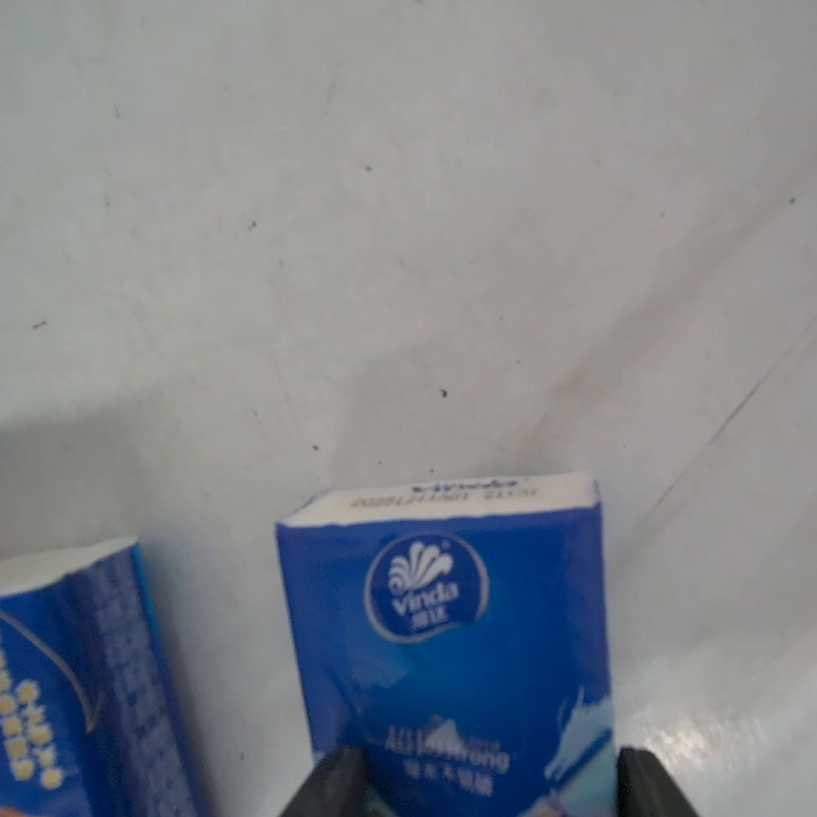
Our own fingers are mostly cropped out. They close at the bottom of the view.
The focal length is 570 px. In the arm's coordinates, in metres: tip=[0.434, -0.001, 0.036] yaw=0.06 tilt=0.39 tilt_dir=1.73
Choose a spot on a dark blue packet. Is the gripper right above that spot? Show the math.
Dark blue packet: at (446, 636)
Going straight down, the gripper lands at: (494, 782)
Gap right in the picture ≈ -0.006 m
Gap up in the picture ≈ 0.027 m
Picture right, in the arm's axes = (cos(yaw), sin(yaw)) = (cos(0.06), sin(0.06)) = (0.998, 0.060)
Picture up, in the arm's axes = (-sin(yaw), cos(yaw)) = (-0.060, 0.998)
Move = gap right * picture right + gap up * picture up = -0.006 * (0.998, 0.060) + 0.027 * (-0.060, 0.998) = (-0.008, 0.027) m
Goal = tip + move = (0.434, -0.001) + (-0.008, 0.027) = (0.426, 0.026) m
Length of the move = sqrt((-0.008)^2 + 0.027^2) = 0.028 m
Lined up (within 0.02 m)? 0.028 >= 0.02, so no
